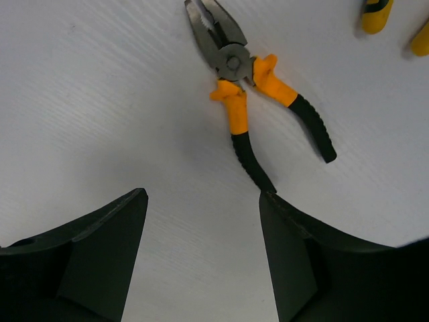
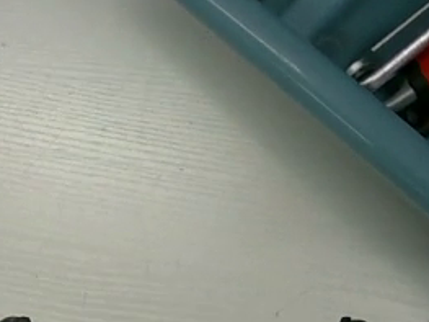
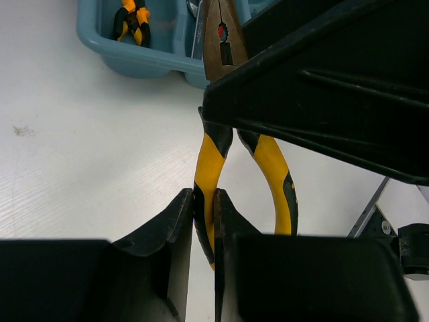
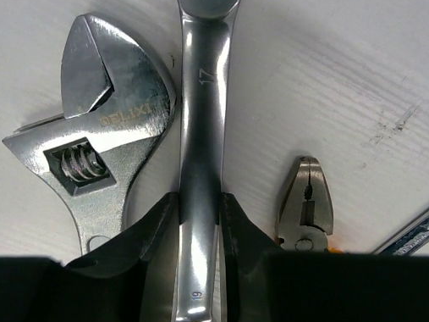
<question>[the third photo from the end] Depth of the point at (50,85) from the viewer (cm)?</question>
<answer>Maybe 36.1 cm.</answer>
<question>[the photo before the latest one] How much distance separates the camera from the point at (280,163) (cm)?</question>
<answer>Looks like 13.1 cm.</answer>
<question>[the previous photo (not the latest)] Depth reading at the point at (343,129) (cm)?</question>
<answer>Somewhere near 8.8 cm.</answer>
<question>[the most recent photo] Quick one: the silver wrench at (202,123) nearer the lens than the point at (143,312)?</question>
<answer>no</answer>
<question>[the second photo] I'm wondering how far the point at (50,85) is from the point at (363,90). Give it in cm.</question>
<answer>~18.6 cm</answer>
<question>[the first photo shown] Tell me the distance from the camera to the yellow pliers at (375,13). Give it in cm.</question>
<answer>14.5 cm, roughly.</answer>
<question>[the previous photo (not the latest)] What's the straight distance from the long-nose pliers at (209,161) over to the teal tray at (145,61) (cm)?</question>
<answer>Just about 23.5 cm.</answer>
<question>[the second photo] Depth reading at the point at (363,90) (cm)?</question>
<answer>It's roughly 24.9 cm from the lens.</answer>
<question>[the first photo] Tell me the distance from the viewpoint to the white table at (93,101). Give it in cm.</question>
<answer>It's about 16.8 cm away.</answer>
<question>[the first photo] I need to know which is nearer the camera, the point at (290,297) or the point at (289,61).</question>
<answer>Looks like the point at (290,297).</answer>
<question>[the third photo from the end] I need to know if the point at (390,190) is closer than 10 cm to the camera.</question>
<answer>no</answer>
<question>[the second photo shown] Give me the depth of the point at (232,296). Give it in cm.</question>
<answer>Its depth is about 32.4 cm.</answer>
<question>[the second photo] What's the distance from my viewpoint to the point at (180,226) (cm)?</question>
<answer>I'd say 33.5 cm.</answer>
